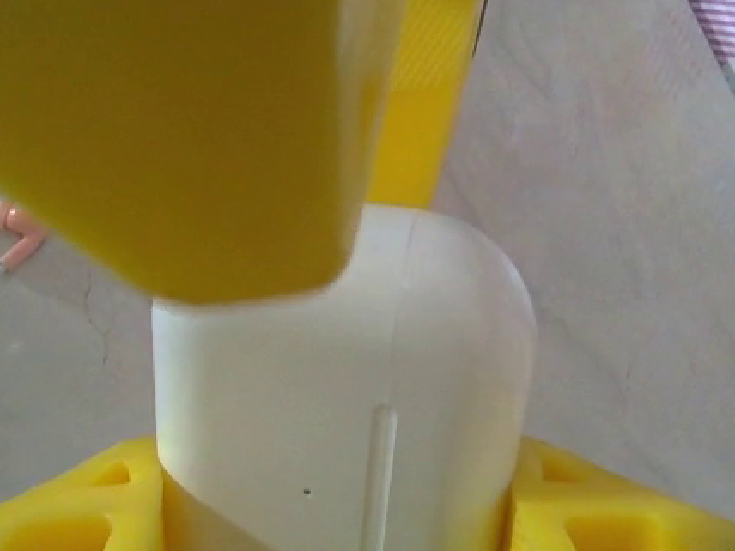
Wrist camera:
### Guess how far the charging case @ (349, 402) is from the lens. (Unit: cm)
6.8 cm

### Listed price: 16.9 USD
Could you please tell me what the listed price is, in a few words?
16.9 USD

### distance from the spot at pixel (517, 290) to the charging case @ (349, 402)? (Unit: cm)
2.1 cm

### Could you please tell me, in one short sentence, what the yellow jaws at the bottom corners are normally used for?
They are used for gripping and holding objects.

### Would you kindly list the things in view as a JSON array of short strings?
["white rounded case-like object", "yellow gripper jaws", "blurry yellow part at the top", "small pink object at the left edge", "striped fabric-like patch in the top right corner", "grey surface"]

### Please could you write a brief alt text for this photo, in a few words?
White rounded object between yellow gripper jaws

